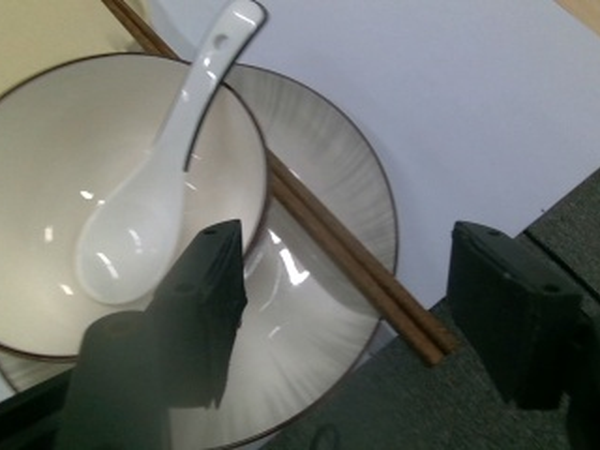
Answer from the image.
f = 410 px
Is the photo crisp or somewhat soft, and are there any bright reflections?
The photo is somewhat soft and grainy, with bright reflections on the shiny dishes.
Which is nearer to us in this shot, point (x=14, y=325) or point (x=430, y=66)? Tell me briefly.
That's point (x=14, y=325).
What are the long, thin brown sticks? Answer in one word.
Chopsticks
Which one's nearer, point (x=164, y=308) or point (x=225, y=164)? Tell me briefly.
Point (x=164, y=308) is closer.
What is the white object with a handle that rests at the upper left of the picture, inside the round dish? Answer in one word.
Spoon
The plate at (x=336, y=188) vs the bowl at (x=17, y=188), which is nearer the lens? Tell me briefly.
The bowl is closest.
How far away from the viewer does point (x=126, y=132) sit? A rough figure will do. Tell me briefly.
Around 17 cm.
